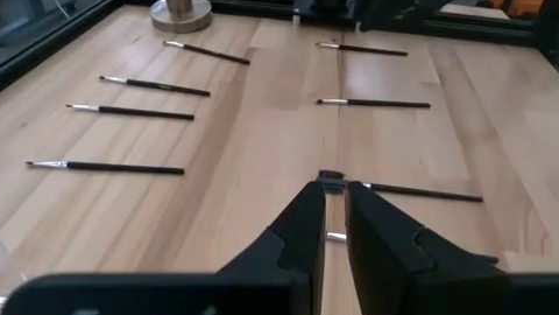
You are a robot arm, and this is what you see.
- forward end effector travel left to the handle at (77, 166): 21.5cm
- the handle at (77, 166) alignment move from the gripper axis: left 21.5cm, then down 8.8cm
